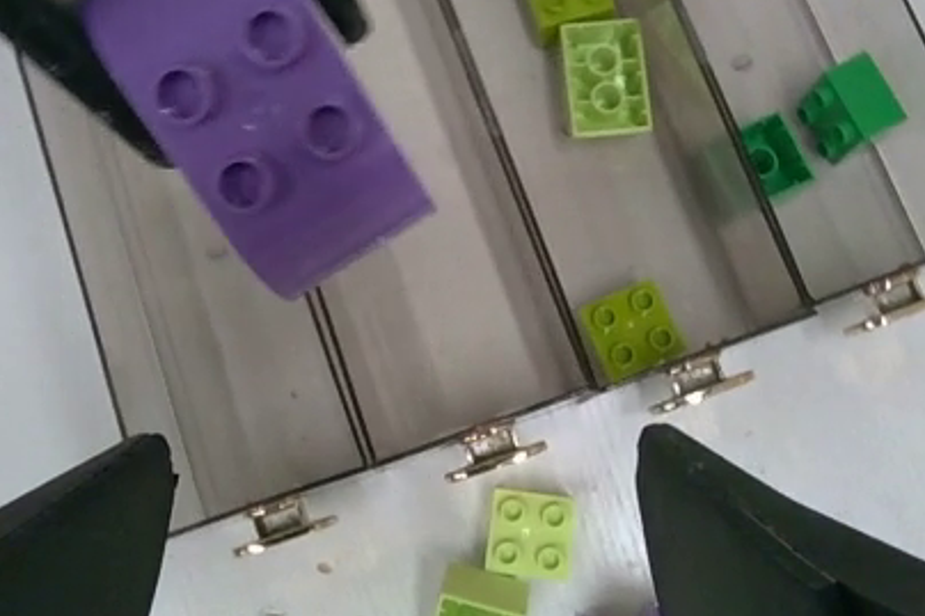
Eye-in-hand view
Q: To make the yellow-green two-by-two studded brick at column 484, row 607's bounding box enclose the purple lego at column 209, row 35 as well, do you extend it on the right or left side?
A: left
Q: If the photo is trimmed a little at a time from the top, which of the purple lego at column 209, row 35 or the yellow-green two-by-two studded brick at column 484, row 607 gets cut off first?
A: the purple lego
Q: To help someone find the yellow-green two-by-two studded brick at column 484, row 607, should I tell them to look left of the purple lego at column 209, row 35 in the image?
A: no
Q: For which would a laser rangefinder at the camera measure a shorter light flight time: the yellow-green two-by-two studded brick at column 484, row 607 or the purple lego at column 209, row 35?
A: the purple lego
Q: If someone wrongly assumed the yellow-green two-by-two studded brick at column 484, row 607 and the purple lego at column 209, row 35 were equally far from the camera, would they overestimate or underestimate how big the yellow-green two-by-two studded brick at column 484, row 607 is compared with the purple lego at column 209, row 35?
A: underestimate
